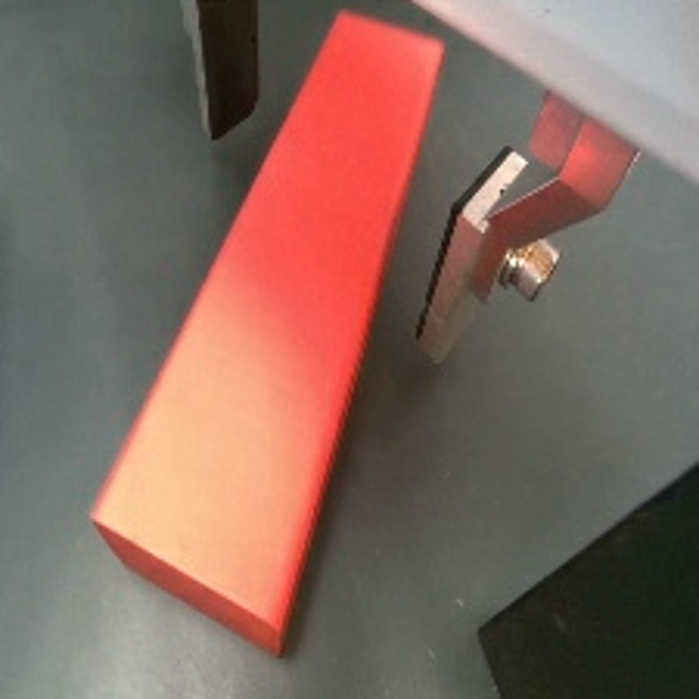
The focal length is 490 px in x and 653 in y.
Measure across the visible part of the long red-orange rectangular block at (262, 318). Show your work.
True size ≈ 4.0 cm
Edges: (196, 300), (360, 346)
Size in the image = √((360 - 196)² + (346 - 300)²) = 170 px
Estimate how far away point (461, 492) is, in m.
0.12
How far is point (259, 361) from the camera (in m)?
0.11
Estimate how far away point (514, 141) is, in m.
0.19
